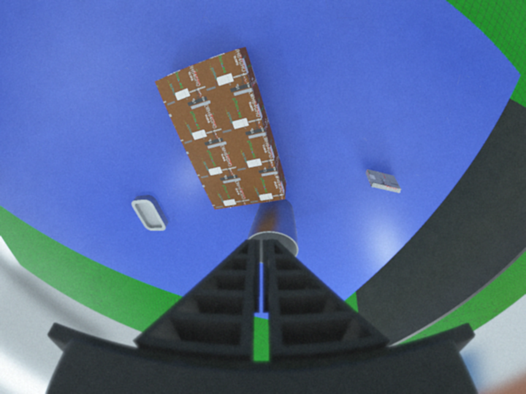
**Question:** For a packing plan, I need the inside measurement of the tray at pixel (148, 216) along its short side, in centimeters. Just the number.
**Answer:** 4

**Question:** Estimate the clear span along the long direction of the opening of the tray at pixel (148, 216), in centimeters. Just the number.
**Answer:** 7

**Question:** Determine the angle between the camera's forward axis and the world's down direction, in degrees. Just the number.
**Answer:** 39

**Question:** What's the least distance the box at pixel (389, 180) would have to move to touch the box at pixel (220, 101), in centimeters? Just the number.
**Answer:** 13

